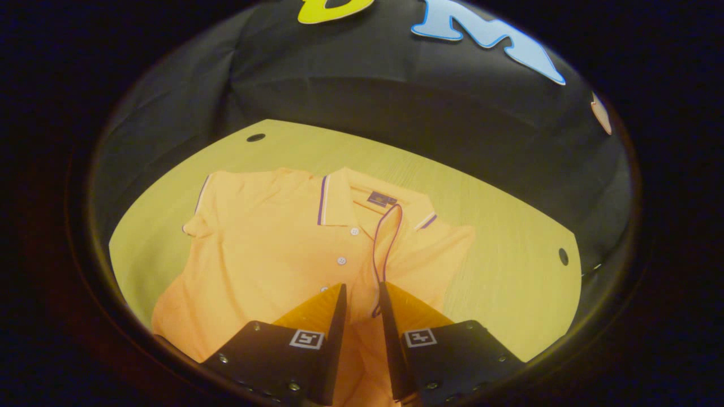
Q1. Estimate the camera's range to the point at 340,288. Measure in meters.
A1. 0.138 m.

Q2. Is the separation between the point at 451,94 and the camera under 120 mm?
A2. No

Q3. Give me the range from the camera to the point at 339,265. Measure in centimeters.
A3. 18.3 cm.

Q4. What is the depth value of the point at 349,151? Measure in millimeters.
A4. The camera is 398 mm from the point at 349,151.

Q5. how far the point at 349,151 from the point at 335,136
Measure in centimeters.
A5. I get 10.5 cm.

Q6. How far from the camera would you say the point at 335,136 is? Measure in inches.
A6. Approximately 18.0 in.

